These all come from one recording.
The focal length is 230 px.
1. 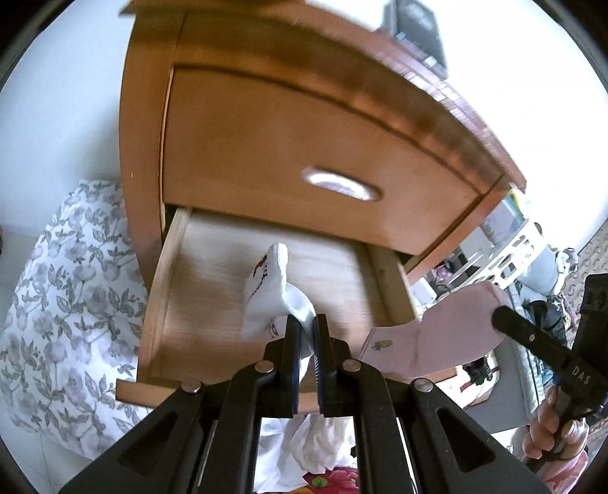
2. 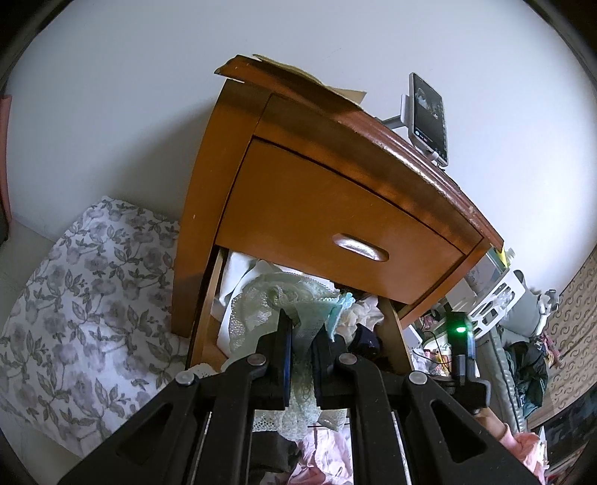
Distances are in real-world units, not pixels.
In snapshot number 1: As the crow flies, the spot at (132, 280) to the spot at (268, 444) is 409 mm.
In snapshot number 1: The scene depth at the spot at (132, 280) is 398 mm.
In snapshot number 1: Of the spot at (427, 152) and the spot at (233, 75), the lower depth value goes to the spot at (233, 75).
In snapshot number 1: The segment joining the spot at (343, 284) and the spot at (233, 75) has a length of 344 mm.
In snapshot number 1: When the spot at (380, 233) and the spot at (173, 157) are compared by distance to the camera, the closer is the spot at (173, 157).
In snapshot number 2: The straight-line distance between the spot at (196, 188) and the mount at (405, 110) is 275 mm.
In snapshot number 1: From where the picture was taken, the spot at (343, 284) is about 395 mm away.
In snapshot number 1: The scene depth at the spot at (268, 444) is 243 mm.
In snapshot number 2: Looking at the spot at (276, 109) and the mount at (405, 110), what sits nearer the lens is the spot at (276, 109).
